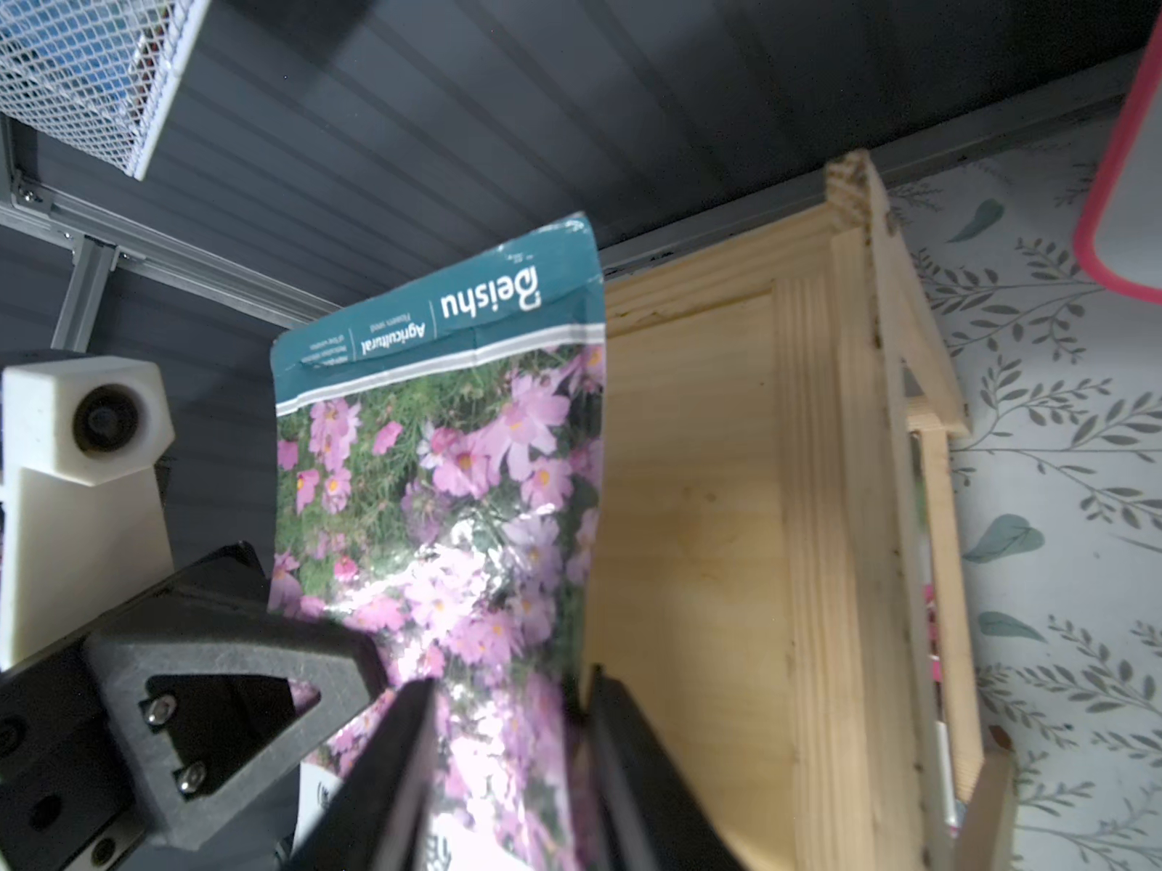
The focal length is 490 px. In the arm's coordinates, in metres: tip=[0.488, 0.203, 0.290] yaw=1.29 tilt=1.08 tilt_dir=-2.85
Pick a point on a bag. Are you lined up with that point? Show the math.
Bag: pixel (445, 468)
Going straight down, the gripper lands at: (519, 705)
Gap right in the picture ~ -0.017 m
Gap up in the picture ~ 0.046 m
Picture right, in the arm's axes = (cos(yaw), sin(yaw)) = (cos(1.29), sin(1.29)) = (0.277, 0.961)
Picture up, in the arm's axes = (-sin(yaw), cos(yaw)) = (-0.961, 0.277)
Move = gap right * picture right + gap up * picture up = -0.017 * (0.277, 0.961) + 0.046 * (-0.961, 0.277) = (-0.049, -0.004) m
New position = tip + move = (0.488, 0.203) + (-0.049, -0.004) = (0.439, 0.199) m
Length of the move = sqrt((-0.049)**2 + (-0.004)**2) = 0.049 m
Lined up (within 0.02 m)? 0.049 >= 0.02, so no
